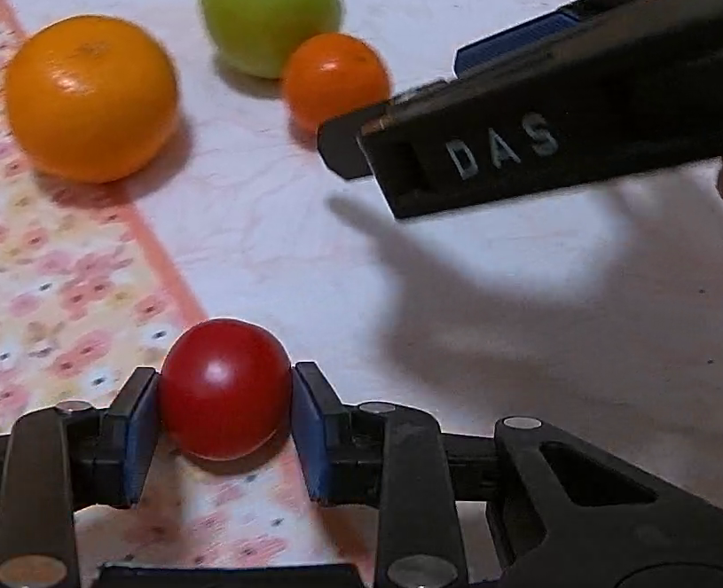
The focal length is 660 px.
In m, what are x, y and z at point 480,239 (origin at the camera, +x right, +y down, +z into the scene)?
(0.037, -0.016, 0.203)

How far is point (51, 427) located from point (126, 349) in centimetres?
7.5

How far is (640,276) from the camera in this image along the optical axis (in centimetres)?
20.1

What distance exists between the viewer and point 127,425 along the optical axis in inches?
4.43

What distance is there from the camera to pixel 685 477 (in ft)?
0.54

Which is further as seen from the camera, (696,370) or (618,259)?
(618,259)

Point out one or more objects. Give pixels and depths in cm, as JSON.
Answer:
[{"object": "red fruit", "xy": [225, 387], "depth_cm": 13.6}, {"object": "cloth", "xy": [460, 256], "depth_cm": 19.9}]

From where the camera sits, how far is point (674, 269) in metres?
0.20

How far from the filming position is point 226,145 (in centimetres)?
21.6

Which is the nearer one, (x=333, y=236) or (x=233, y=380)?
(x=233, y=380)

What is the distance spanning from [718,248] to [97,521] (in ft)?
0.69

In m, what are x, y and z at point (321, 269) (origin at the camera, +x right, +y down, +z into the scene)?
(-0.012, -0.007, 0.192)

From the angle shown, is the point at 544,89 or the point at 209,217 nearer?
the point at 544,89

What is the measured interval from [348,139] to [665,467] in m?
0.12

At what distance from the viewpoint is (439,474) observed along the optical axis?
3.55 inches

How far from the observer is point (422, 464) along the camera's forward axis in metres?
0.09

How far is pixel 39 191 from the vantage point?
199mm

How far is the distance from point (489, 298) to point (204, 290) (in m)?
0.08
